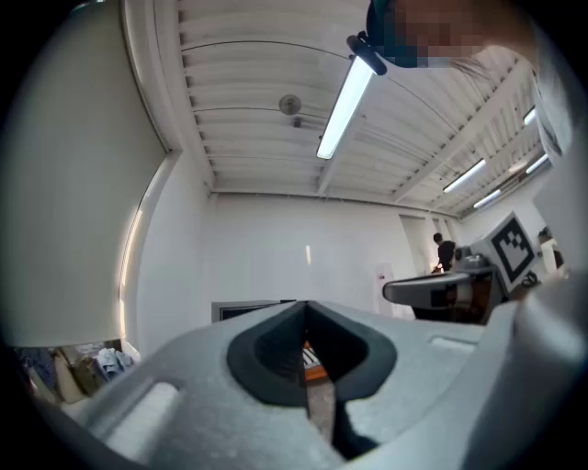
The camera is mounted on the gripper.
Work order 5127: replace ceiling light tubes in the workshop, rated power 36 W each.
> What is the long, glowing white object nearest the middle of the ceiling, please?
A ceiling light
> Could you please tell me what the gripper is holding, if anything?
The gripper doesn't appear to be clearly holding anything.
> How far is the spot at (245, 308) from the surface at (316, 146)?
7 ft
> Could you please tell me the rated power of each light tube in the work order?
Each light tube is rated at 36 W.
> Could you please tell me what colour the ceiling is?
The ceiling is white.
